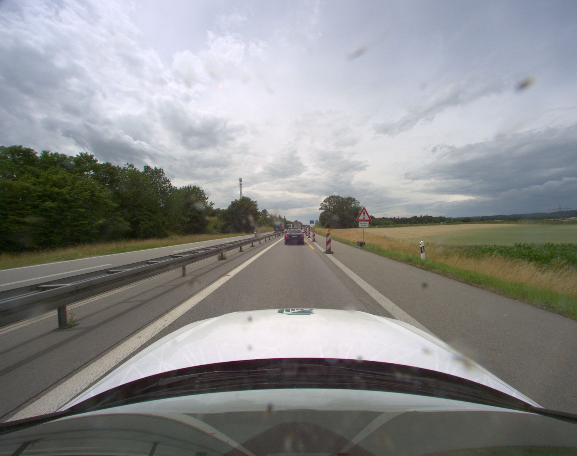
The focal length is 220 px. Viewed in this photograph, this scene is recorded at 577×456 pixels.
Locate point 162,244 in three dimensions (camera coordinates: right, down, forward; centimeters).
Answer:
(-1678, 224, 2787)

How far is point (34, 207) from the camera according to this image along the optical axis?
90.1 feet

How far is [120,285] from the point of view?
4.50m

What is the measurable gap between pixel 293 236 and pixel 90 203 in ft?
112

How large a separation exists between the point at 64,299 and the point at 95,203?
1598 inches

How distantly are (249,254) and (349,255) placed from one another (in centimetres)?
581

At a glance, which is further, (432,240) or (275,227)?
(275,227)

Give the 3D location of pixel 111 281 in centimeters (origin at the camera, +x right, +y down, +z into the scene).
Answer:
(-367, 111, 438)

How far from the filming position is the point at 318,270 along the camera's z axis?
7.64 metres

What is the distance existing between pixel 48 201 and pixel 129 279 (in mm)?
35138

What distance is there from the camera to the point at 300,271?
7572 millimetres

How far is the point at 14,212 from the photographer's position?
2429cm

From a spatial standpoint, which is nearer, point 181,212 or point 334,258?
point 334,258

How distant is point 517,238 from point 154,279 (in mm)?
50463

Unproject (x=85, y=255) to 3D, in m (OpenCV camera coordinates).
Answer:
(-16.66, 2.28, 17.38)

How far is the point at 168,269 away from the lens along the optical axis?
619 cm

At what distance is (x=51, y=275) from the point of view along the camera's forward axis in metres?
8.69

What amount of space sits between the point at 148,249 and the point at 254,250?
474 inches

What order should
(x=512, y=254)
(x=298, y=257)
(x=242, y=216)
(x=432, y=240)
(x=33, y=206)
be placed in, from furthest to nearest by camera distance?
1. (x=242, y=216)
2. (x=432, y=240)
3. (x=33, y=206)
4. (x=512, y=254)
5. (x=298, y=257)

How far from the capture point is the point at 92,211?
32652 mm

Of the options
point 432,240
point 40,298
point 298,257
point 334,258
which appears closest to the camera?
point 40,298

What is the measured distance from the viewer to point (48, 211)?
26.4 m

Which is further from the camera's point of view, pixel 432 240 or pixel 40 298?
pixel 432 240
